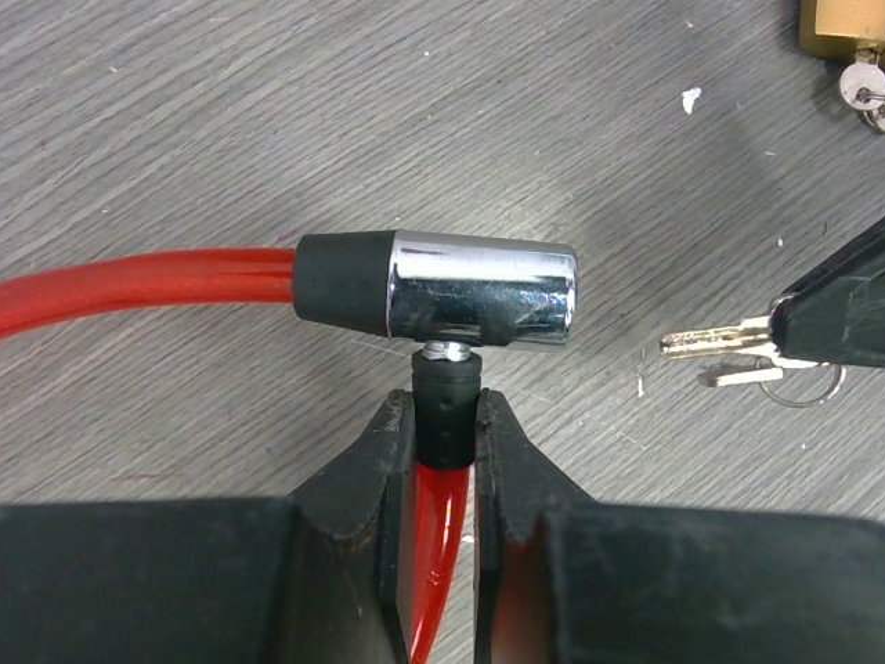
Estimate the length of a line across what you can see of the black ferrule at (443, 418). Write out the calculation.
True size ≈ 2.4 cm
Edge pixels: (441, 469), (447, 362)
Apparent size = √((447 - 441)² + (469 - 362)²) = 107 px
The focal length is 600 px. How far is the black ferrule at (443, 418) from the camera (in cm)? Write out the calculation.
Depth = focal length × true size / apparent size = 600 × 2.4 / 107 = 13.5 cm
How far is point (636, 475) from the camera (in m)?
0.211
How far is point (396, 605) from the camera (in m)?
0.084
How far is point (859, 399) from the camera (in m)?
0.230
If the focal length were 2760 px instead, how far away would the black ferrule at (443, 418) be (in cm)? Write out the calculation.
Depth = focal length × true size / apparent size = 2760 × 2.4 / 107 = 61.9 cm
